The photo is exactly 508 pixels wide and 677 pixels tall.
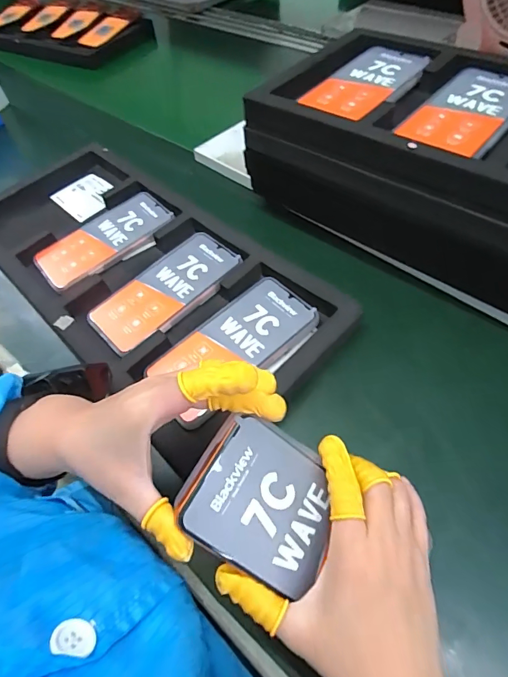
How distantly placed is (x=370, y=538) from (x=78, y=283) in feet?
1.248

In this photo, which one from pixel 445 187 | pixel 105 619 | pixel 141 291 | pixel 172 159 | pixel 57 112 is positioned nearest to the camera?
pixel 105 619

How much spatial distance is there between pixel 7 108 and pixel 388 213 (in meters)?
0.749

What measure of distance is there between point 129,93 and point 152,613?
3.426ft

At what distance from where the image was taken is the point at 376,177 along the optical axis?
0.361 m

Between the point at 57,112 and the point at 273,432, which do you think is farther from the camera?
the point at 57,112

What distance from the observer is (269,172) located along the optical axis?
456 mm

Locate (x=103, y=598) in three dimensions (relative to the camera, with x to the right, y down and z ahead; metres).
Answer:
(-0.079, 0.135, 0.220)

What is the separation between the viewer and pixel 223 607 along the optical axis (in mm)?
300

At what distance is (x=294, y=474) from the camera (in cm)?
25.7

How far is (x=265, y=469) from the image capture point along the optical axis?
0.250m

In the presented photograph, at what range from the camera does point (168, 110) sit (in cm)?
97.4

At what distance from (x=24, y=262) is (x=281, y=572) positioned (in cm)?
43.6

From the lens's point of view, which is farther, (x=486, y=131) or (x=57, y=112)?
(x=57, y=112)

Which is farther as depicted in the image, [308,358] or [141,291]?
[141,291]

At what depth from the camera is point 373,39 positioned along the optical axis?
0.467 metres

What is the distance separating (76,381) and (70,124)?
0.605 metres

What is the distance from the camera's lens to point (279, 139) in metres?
0.402

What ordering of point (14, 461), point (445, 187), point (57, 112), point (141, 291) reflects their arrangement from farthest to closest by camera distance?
1. point (57, 112)
2. point (141, 291)
3. point (445, 187)
4. point (14, 461)

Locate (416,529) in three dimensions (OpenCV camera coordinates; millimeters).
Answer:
(98, 114, 255)

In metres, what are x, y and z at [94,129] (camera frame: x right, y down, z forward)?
(-0.280, -0.368, 0.689)

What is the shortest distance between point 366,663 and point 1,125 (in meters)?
0.894

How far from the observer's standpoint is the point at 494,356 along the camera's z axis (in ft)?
1.269
